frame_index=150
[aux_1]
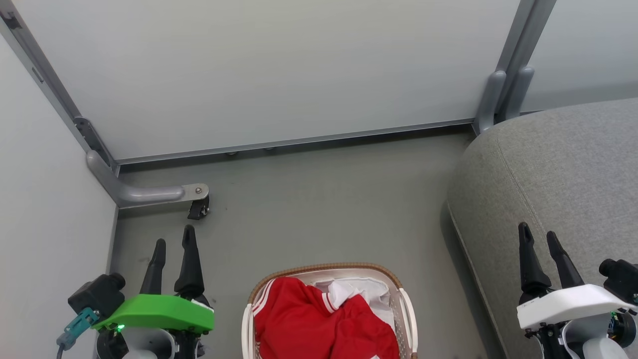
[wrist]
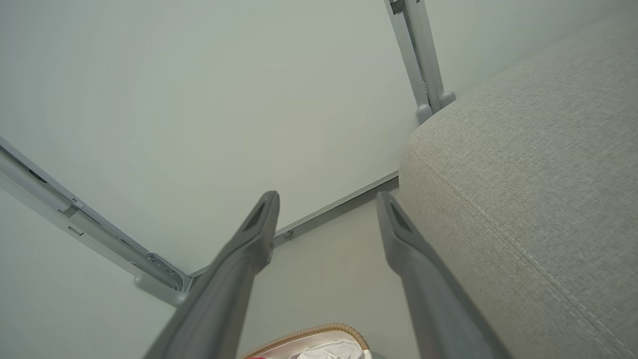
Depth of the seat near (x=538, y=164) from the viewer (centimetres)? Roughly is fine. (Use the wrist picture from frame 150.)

23

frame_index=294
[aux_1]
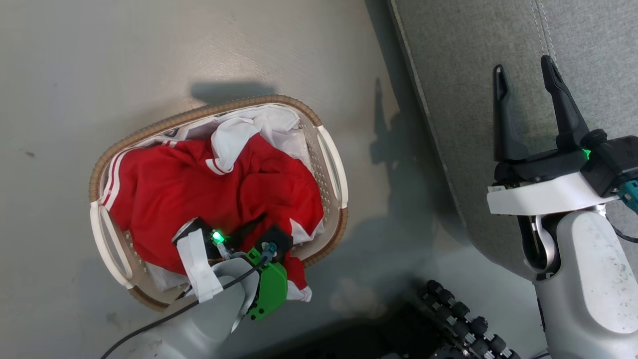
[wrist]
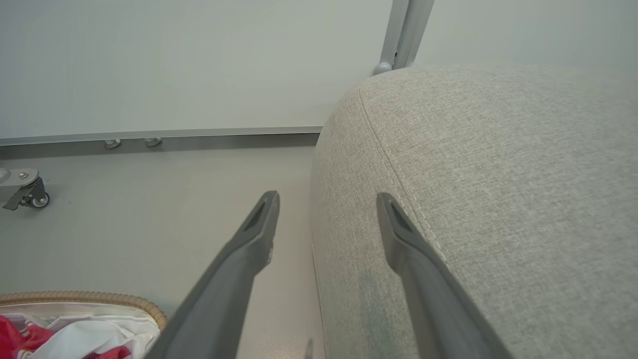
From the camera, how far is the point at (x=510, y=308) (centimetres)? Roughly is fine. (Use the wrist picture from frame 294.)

11

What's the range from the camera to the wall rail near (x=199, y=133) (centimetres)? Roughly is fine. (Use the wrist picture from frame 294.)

59

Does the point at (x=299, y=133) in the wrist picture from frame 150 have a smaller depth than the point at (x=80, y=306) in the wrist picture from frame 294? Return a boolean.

false

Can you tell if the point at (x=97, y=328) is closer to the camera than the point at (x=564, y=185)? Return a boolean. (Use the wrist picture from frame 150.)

false

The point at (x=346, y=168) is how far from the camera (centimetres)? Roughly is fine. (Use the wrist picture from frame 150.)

74

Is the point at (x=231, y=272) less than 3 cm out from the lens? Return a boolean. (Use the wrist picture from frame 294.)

false

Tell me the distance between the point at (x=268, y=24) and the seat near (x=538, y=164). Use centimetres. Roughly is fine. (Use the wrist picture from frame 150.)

55

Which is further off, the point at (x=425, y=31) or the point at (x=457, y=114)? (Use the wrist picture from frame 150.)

point at (x=425, y=31)

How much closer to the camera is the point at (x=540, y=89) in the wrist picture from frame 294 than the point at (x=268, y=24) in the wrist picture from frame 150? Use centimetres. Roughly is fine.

32

